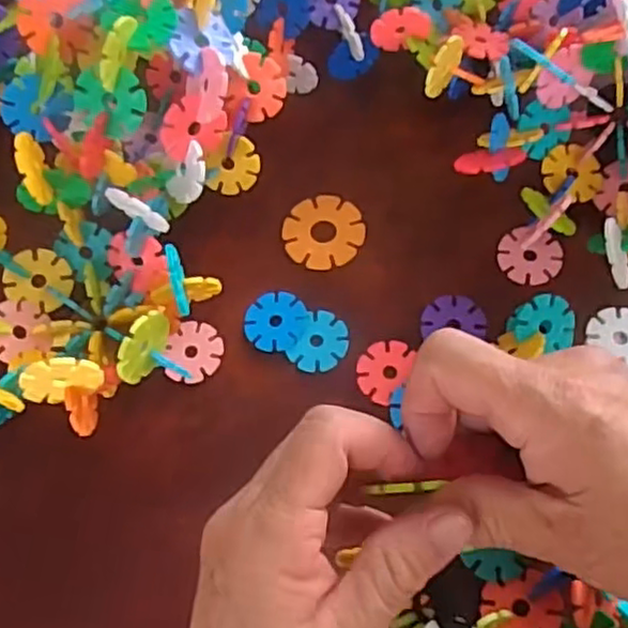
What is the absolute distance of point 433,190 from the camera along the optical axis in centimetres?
39.7

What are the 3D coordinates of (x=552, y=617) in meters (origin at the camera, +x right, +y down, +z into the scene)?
(0.096, 0.122, 0.292)

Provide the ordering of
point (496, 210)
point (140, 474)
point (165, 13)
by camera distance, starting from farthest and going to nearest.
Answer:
point (496, 210)
point (140, 474)
point (165, 13)

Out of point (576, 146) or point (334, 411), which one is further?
point (576, 146)

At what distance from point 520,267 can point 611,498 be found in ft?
0.63

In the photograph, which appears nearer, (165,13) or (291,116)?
(165,13)

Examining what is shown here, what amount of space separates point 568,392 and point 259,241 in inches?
8.91

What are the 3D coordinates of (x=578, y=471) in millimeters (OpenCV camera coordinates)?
(72, 43, 198)

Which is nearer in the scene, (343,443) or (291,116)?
(343,443)

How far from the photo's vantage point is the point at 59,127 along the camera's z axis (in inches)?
13.47

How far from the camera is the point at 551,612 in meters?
0.29

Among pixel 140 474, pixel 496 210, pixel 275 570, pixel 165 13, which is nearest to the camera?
pixel 275 570

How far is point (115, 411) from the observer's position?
358 millimetres

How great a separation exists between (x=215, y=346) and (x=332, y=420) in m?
0.16

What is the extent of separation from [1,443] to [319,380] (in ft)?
0.51

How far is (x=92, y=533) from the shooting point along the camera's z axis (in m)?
0.34

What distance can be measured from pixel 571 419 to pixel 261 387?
7.55 inches

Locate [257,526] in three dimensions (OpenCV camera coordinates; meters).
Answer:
(-0.016, 0.061, 0.210)

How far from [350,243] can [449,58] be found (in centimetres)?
10.7

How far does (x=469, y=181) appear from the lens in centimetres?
39.5

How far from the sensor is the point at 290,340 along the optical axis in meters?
0.37

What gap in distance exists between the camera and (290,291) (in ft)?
1.24

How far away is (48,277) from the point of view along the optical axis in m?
0.36
